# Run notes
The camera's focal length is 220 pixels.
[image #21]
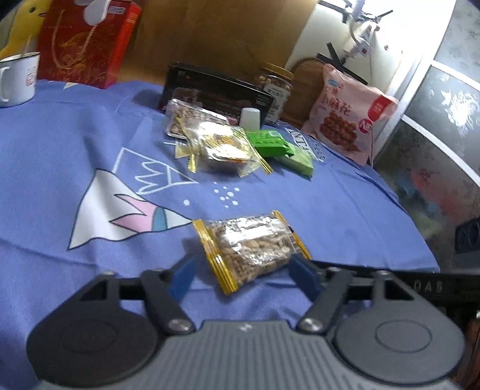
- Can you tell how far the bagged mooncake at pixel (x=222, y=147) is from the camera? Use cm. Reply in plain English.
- The bagged mooncake at pixel (x=222, y=147) appears at a camera distance of 25.9 cm.
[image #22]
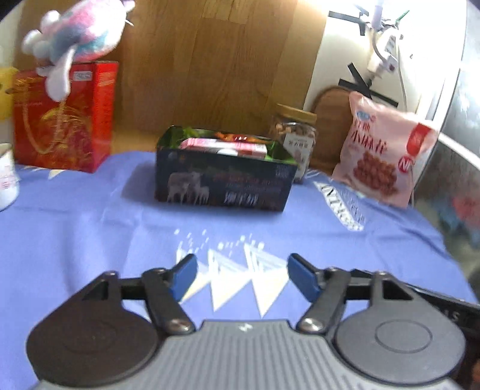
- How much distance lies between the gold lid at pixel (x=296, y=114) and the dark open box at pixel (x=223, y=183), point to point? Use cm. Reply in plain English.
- The gold lid at pixel (x=296, y=114) and the dark open box at pixel (x=223, y=183) are 21.1 cm apart.
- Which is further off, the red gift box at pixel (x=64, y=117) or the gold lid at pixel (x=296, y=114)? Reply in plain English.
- Of the red gift box at pixel (x=64, y=117) and the gold lid at pixel (x=296, y=114), the camera is farther from the gold lid.
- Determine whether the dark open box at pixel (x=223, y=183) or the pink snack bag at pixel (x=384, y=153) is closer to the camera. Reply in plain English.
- Between the dark open box at pixel (x=223, y=183) and the pink snack bag at pixel (x=384, y=153), the one more in the foreground is the dark open box.
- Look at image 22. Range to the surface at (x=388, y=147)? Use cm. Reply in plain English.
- The surface at (x=388, y=147) is at a depth of 41.4 cm.
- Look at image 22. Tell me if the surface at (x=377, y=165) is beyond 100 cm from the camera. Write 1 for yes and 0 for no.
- 0
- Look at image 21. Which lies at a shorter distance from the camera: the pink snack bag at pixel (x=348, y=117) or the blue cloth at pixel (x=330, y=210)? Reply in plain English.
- Of the pink snack bag at pixel (x=348, y=117) and the blue cloth at pixel (x=330, y=210), the shallower in depth is the blue cloth.
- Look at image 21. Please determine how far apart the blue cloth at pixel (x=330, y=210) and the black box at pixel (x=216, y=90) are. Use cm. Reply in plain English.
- distance from the blue cloth at pixel (x=330, y=210) to the black box at pixel (x=216, y=90) is roughly 27.4 cm
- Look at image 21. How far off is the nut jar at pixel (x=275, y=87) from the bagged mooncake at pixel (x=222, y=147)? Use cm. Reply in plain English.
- The bagged mooncake at pixel (x=222, y=147) and the nut jar at pixel (x=275, y=87) are 32.0 cm apart.
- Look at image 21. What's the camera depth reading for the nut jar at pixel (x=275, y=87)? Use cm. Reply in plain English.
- The depth at the nut jar at pixel (x=275, y=87) is 47.7 cm.
